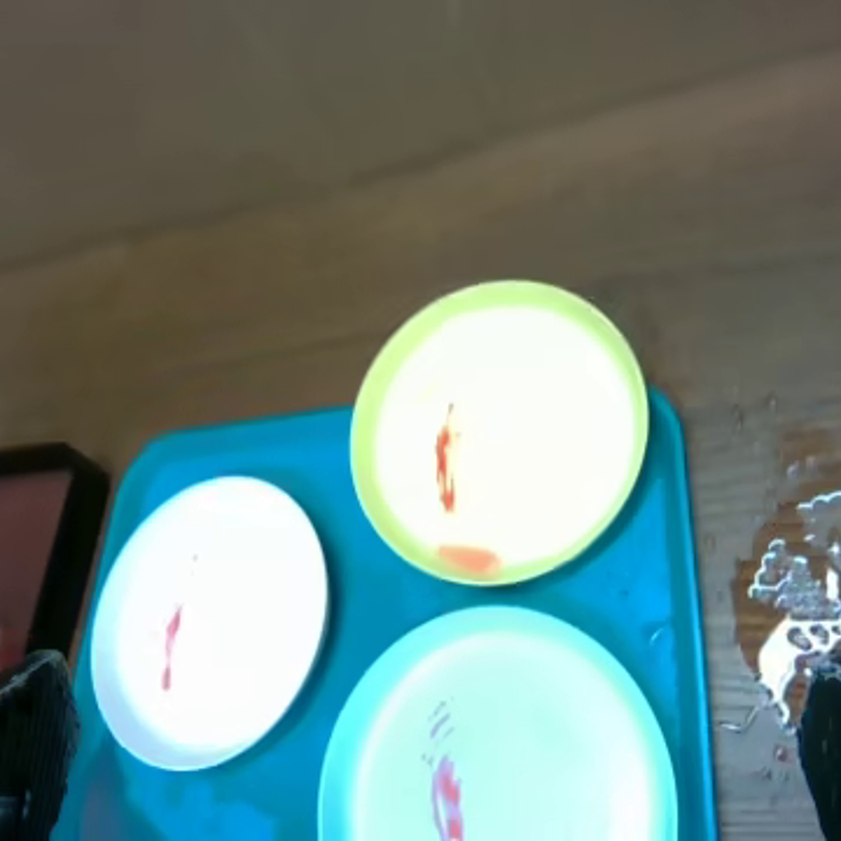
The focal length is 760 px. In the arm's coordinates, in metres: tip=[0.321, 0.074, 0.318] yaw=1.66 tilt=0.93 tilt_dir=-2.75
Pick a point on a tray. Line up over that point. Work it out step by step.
Tray: at (624, 594)
Going straight down, the gripper lands at: (687, 758)
Offset right in the picture ≈ -0.023 m
Offset up in the picture ≈ 0.082 m
Picture right, in the arm's axes = (cos(yaw), sin(yaw)) = (cos(1.66), sin(1.66)) = (-0.089, 0.996)
Picture up, in the arm's axes = (-sin(yaw), cos(yaw)) = (-0.996, -0.089)
Move = offset right × picture right + offset up × picture up = -0.023 × (-0.089, 0.996) + 0.082 × (-0.996, -0.089) = (-0.080, -0.030) m
Goal = tip + move = (0.321, 0.074) + (-0.080, -0.030) = (0.241, 0.044) m
Length of the move = √((-0.080)² + (-0.030)²) = 0.085 m
Lined up already (within 0.02 m)? 0.085 ≥ 0.02, so no
